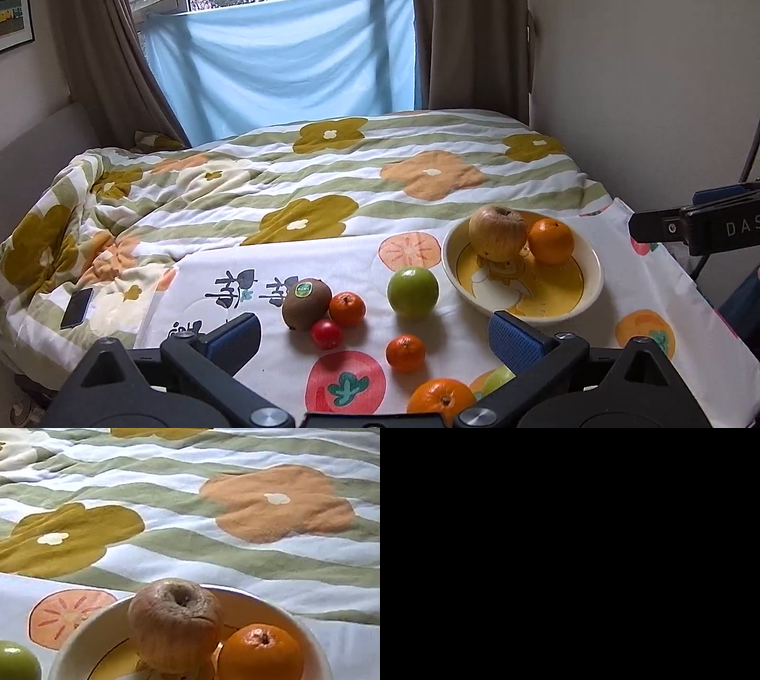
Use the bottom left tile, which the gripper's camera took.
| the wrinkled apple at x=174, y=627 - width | 7 centimetres |
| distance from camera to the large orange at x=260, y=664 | 34 centimetres |
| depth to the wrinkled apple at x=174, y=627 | 35 centimetres |
